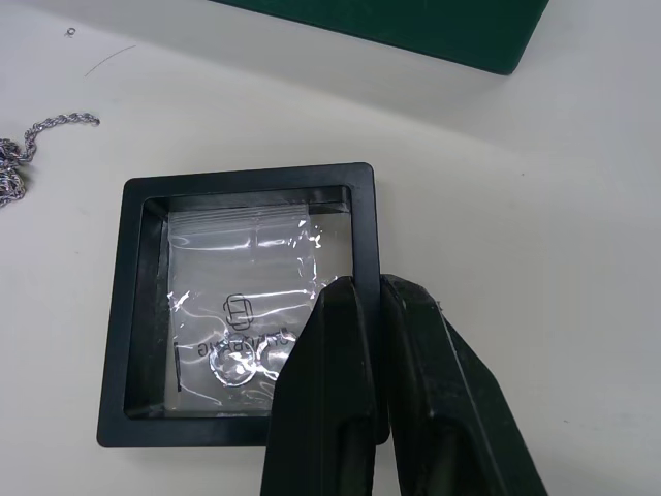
- Where in the image can you see a display case?
- (x=243, y=310)
- Work out how far pixel (x=69, y=78) is from the camera's viewpoint.
- around 152 millimetres
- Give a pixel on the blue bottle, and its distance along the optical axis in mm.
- I can't find the blue bottle in this picture.
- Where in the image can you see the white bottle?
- I don't see any white bottle in this image.
